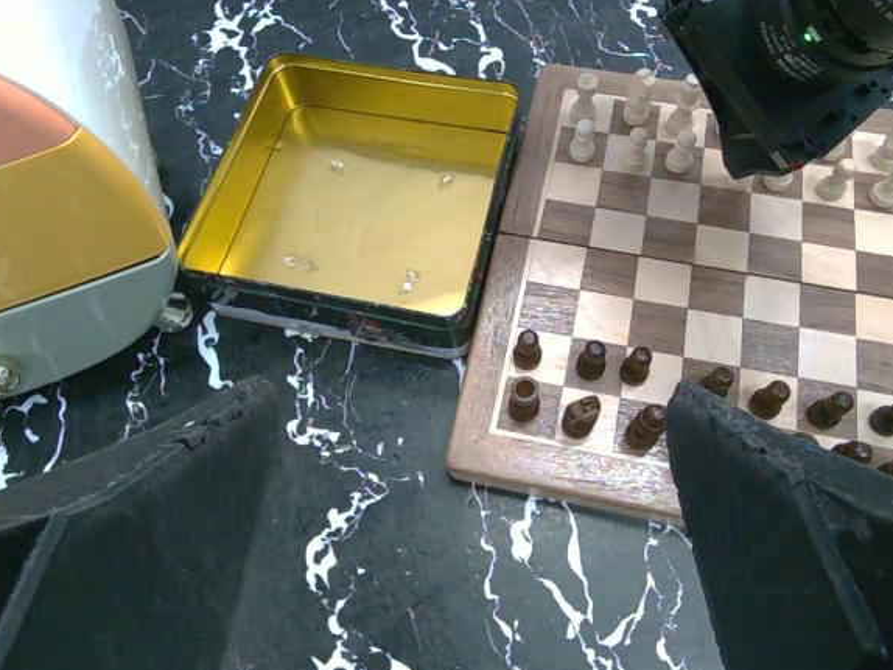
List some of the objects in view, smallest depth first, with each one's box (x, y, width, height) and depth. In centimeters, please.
- dark brown chess piece: [562, 395, 39, 43]; 32.3 cm
- dark brown chess piece: [624, 404, 42, 47]; 32.4 cm
- dark brown chess piece: [509, 378, 31, 45]; 32.9 cm
- dark brown chess piece: [806, 392, 48, 39]; 33.5 cm
- dark brown chess piece: [576, 340, 31, 41]; 34.8 cm
- dark brown chess piece: [619, 347, 33, 39]; 35.2 cm
- dark brown chess piece: [513, 330, 28, 40]; 35.6 cm
- light wooden chess piece: [568, 120, 28, 43]; 41.9 cm
- light wooden chess piece: [569, 72, 30, 52]; 43.1 cm

